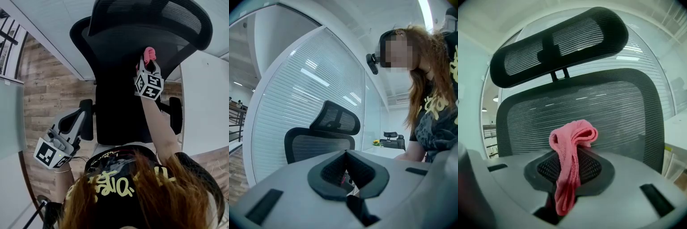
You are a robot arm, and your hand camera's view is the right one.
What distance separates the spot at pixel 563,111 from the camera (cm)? 16.7 centimeters.
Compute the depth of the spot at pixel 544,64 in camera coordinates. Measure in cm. 13.9 centimeters.
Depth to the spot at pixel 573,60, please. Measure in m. 0.130 meters.
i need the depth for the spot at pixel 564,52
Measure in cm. 12.5 centimeters.
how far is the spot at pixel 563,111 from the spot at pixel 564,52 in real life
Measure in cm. 14.6 centimeters.
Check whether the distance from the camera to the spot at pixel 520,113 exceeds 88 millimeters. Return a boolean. True
